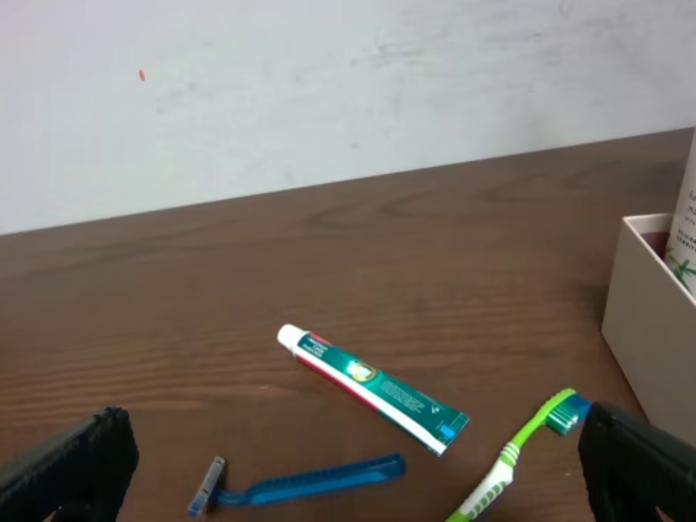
Operator: How far does the container seen at (690, 350) lie from the point of view of this shot? A rough figure will do. Say it as you would aloud.
Robot: Twenty-three centimetres
Operator: How far does the spot at pixel (353, 38) lie from the point of view of this shot? A rough figure will do. Say it as you would aloud.
Robot: Fifty-three centimetres
Operator: How far does the spot at pixel (406, 492) lie from the point of view of this shot? A rough figure will do. Say it as you would aloud.
Robot: Twenty-five centimetres
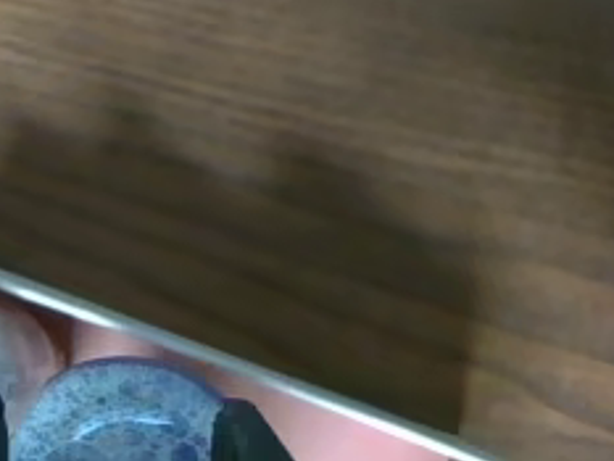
Operator: How far does the spot at pixel (404, 304) lie from the point of view of this shot? A rough figure will do. Say it as you would aloud.
Robot: Thirty-one centimetres
Operator: How far does the spot at pixel (304, 69) lie from the point of view of this shot? A rough figure will do. Say it as you would aloud.
Robot: Thirty-one centimetres
Operator: How far does the spot at pixel (425, 354) lie from the point of view of this shot? A rough figure will do. Say it as you would aloud.
Robot: Thirty-one centimetres
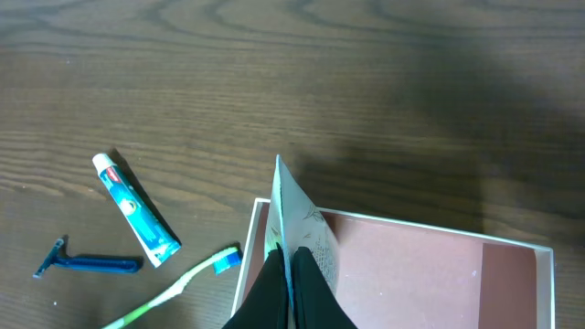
Operator: How far does the spot at pixel (334, 118) lie from the point of view of this shot? A rough figure will do. Say it as you would aloud.
Robot: Thirty-two centimetres
Operator: How far does the spot at pixel (72, 139) lie from the point of view of this shot? A rough figure will do. Say it as you would aloud.
Robot: Thirty-eight centimetres
Operator: How far does the spot at pixel (360, 22) lie from the point of view of this shot? A rough figure will do. Say it as you would aloud.
Robot: Thirty-four centimetres
